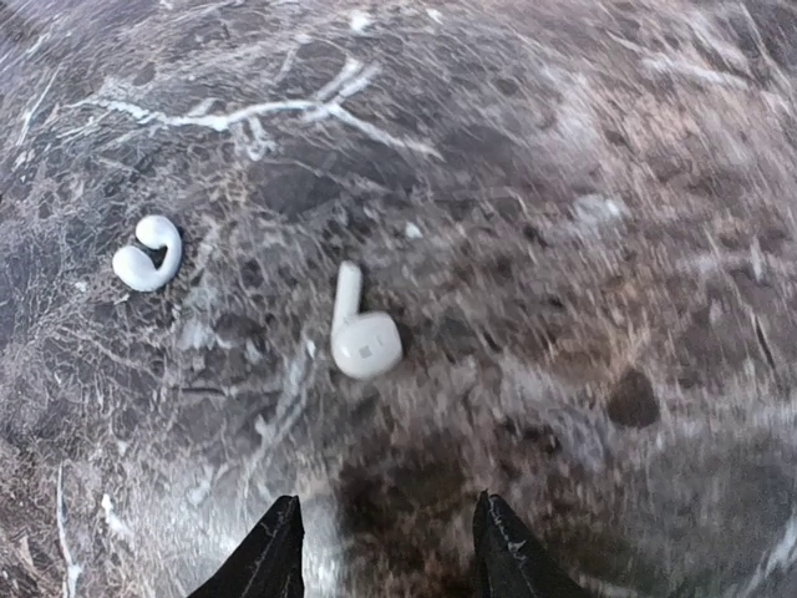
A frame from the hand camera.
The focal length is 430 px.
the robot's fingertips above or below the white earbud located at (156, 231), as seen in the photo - Below
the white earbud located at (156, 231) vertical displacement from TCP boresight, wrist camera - Up by 0.052 meters
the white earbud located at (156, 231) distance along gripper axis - 0.068 meters
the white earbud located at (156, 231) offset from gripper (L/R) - Left by 0.081 meters
